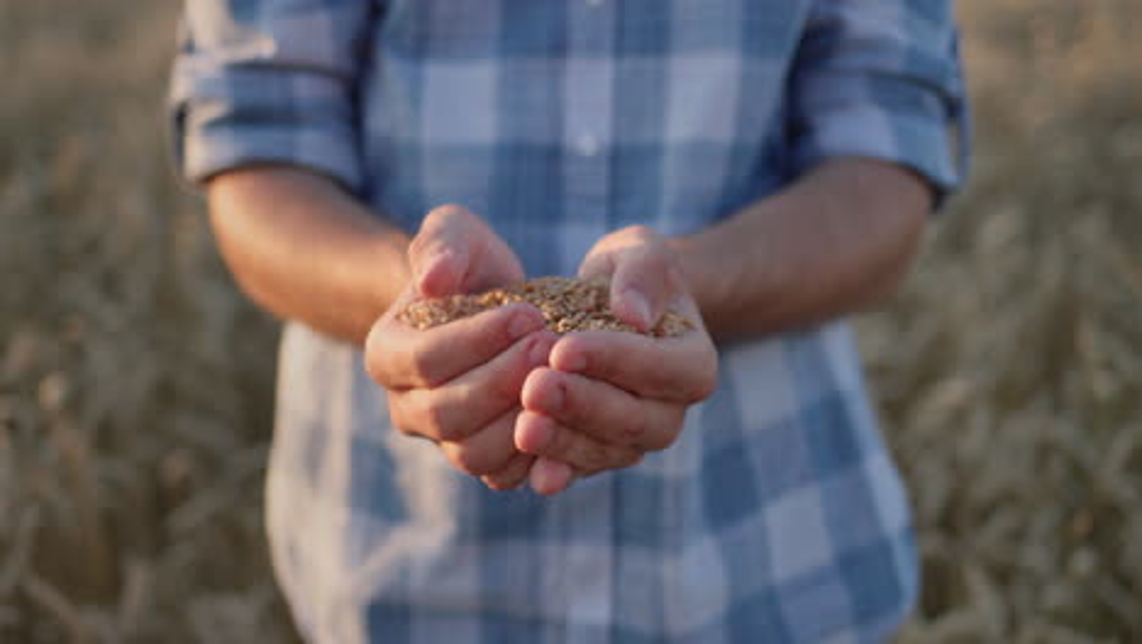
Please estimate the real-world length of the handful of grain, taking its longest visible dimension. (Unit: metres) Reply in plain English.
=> The longest visible dimension of the handful of grain is 0.140 metres.
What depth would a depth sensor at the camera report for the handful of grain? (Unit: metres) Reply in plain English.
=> The z-distance from the camera to the handful of grain is 0.734 metres.
